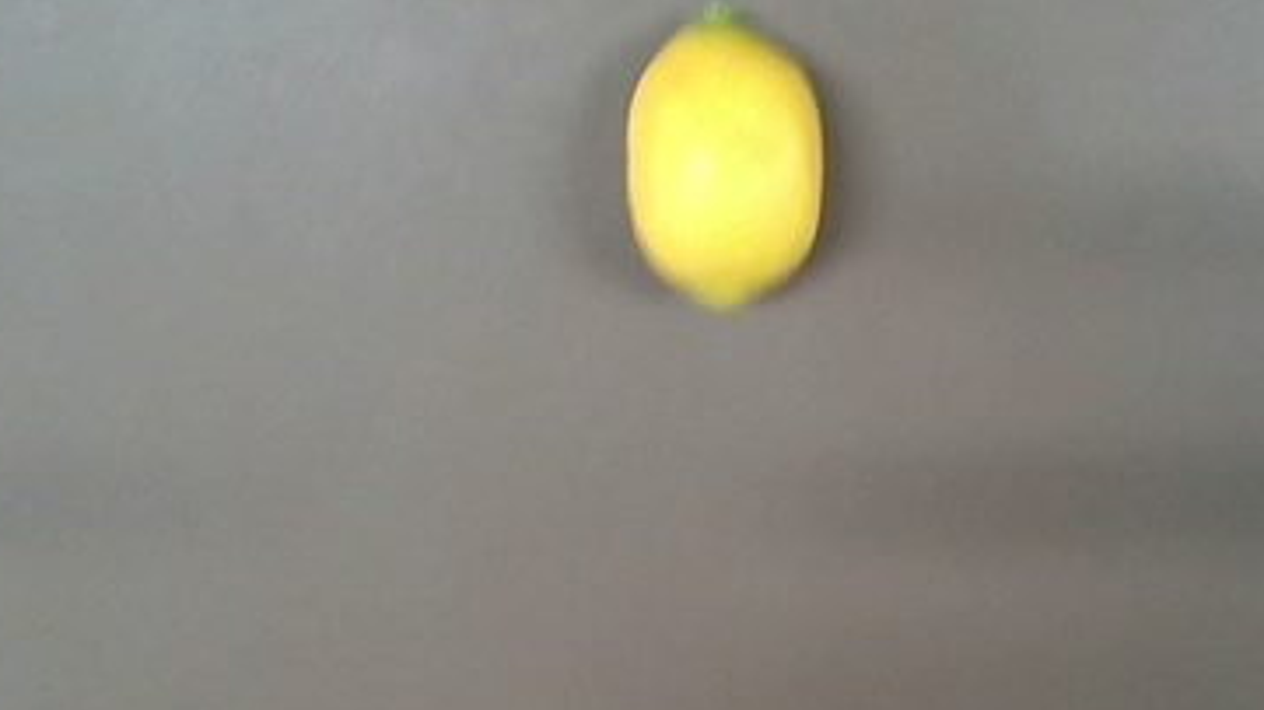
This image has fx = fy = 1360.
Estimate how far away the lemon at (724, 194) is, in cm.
42.9
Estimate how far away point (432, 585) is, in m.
0.494
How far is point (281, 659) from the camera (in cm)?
50.0
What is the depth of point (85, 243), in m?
0.466
